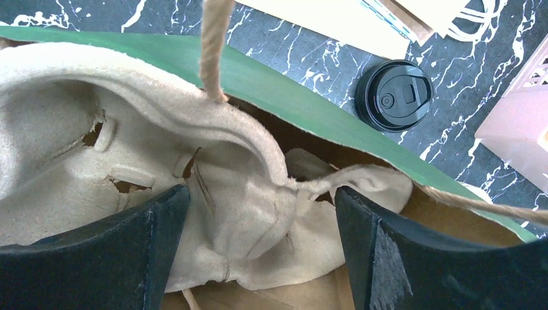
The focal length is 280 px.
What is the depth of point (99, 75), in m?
0.076
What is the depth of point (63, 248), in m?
0.062
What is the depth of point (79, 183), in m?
0.121
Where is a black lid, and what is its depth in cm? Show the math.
Pixel: (394, 90)
Edges: (355, 96), (432, 96)
Size in the image = 432 - 355 = 77 px
Physical size: about 8.9 cm
Distance = focal length * physical size / size in the image = 280 * 8.9 / 77 = 32.4 cm
